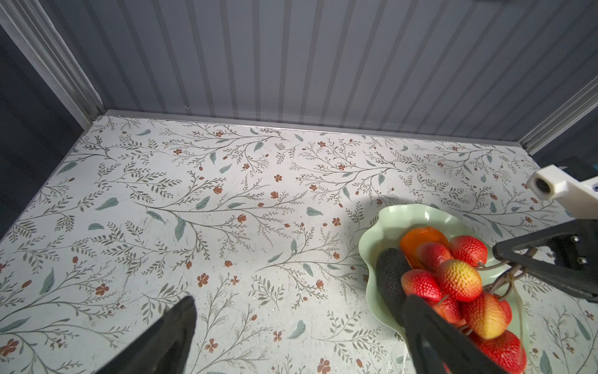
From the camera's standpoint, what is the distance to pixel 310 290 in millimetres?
318

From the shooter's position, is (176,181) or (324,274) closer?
(324,274)

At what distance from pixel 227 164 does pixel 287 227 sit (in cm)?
17.7

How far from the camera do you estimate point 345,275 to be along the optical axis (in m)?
0.337

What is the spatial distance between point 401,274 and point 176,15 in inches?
21.10

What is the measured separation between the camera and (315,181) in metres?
0.438

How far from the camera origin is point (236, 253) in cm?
33.3

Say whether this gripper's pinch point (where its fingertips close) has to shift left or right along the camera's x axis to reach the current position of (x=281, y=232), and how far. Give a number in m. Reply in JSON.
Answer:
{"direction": "left", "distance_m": 0.029}

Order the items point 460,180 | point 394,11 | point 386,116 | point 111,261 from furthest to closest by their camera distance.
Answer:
point 386,116, point 460,180, point 394,11, point 111,261

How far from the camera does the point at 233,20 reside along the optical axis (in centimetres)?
38.6

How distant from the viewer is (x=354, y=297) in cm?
32.1

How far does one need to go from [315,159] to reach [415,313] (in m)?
0.400

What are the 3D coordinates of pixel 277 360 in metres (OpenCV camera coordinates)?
(-0.028, 0.206, 0.266)

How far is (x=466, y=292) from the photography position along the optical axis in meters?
0.226

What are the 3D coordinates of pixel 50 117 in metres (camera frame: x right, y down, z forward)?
(-0.492, -0.129, 0.415)

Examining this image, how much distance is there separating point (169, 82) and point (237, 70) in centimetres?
15.6

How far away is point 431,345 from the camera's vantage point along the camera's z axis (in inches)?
3.01

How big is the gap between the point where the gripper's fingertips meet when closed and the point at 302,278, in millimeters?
246

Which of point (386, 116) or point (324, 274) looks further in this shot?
point (386, 116)

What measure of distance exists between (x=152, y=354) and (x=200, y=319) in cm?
25.7

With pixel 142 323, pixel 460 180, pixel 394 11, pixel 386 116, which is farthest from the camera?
pixel 386 116

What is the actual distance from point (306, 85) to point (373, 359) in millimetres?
489

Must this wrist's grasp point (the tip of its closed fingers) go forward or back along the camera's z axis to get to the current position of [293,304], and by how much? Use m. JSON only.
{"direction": "forward", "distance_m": 0.210}

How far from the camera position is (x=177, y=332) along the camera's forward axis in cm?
8.0

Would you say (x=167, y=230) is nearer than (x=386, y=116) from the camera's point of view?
Yes

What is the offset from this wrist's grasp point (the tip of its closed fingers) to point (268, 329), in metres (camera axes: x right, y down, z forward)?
(-0.041, 0.129, 0.189)

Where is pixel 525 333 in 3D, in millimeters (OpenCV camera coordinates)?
(295, 179, 273)
